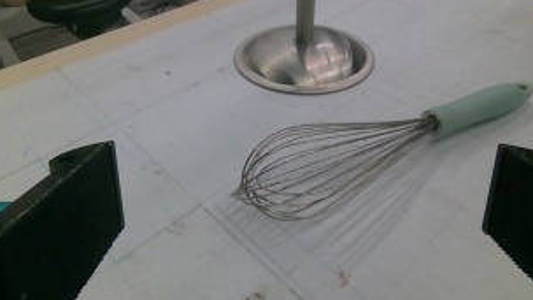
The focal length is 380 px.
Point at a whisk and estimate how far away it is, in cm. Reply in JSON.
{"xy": [312, 165], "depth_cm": 28.8}
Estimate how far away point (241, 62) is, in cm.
39.8
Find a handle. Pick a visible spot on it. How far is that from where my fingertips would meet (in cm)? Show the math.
Where the fingertips would meet: pixel (297, 162), depth ≈ 11.4 cm
Handle: pixel (493, 102), depth ≈ 31.1 cm
Ahead = object depth − fingertip depth = 31.1 − 11.4 = 19.7 cm
Right of the fingertips ≈ 17.8 cm
Down from the fingertips ≈ -3.6 cm
Straight-line distance = √(ahead² + right² + down²) = √(19.7² + 17.8² + (-3.6)²) = 26.8 cm
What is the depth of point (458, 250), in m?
0.231
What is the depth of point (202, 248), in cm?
23.5
